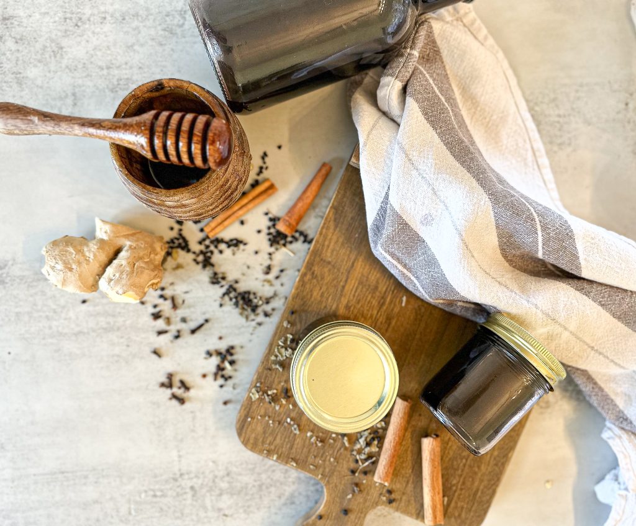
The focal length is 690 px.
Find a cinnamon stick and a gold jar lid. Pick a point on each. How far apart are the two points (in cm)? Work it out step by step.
Cinnamon stick: pixel (393, 441), depth ≈ 49.3 cm
Gold jar lid: pixel (345, 376), depth ≈ 47.6 cm
Offset across the image ≈ 6.0 cm
Depth offset = 49.3 - 47.6 = 1.7 cm
Straight-line distance = √(offset across the image² + depth offset²) = √(6.0² + 1.7²) = 6.2 cm
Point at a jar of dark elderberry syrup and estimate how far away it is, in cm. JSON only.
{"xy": [491, 384], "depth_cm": 45.3}
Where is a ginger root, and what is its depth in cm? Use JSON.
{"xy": [107, 262], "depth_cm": 48.5}
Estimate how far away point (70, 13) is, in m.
0.49
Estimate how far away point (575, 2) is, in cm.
51.4
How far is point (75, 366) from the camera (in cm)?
51.3
